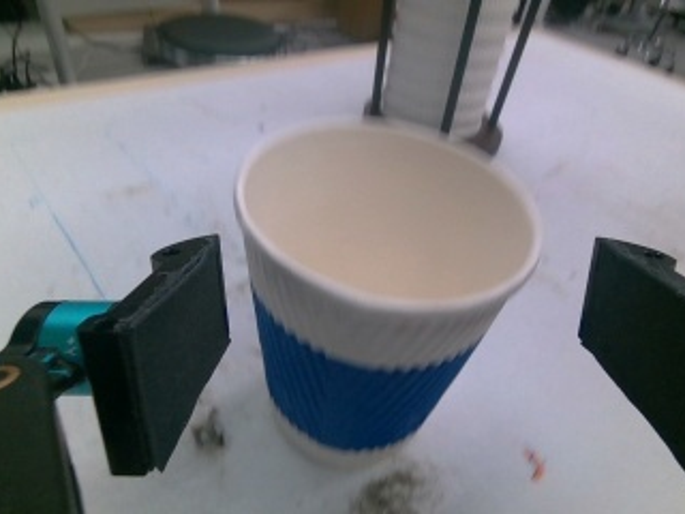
Is the spot at <67, 26> further away from the camera than the cup at <390, 311>? Reply YES or NO. Answer: YES
the camera and the spot at <204, 482> more than 0.07 m apart? Reply YES or NO. Answer: YES
Could you work out the distance between the spot at <210, 455> and the spot at <204, 482> (meters)? Digits only. Answer: 0.009
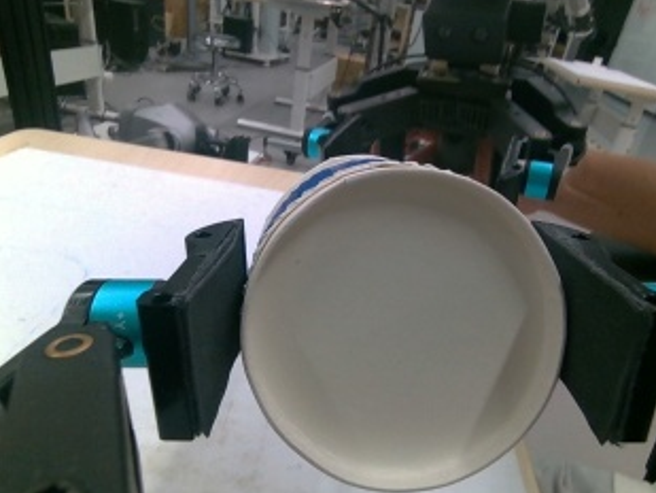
Is the cup at <404, 334> further away from the camera than the spot at <249, 428>? Reply YES or NO. Answer: NO
the camera and the spot at <226, 419> more than 0.1 m apart? Reply YES or NO. Answer: YES
Could you work out the distance between the spot at <249, 428> and the cup at <404, 334> (meters)? Digits only. Answer: 0.194
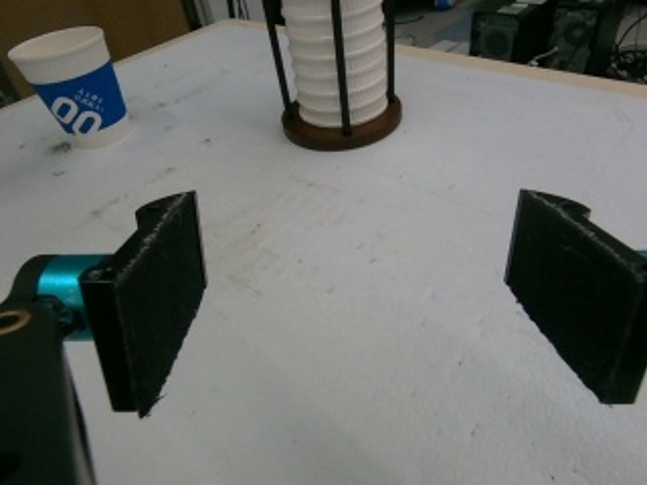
Is the lone cup at <75, 85> further away from the camera than the spot at <65, 267>? Reply YES or NO. Answer: YES
the camera and the spot at <296, 65> more than 0.2 m apart? Reply YES or NO. Answer: YES
Could you work out the distance between the spot at <550, 340> and the lone cup at <75, 85> (meters)? Digits only. Answer: 0.426
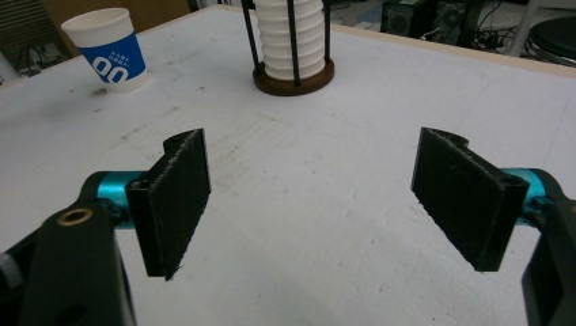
Is the spot at <413, 63> further away from the camera than the spot at <408, 290>? Reply YES or NO. Answer: YES
the camera and the spot at <311, 209> more than 0.3 m apart? Reply YES or NO. Answer: NO
Could you work out the distance between the holder at <295, 75> and the spot at <52, 237> (meters)? Digits only. Answer: 0.309
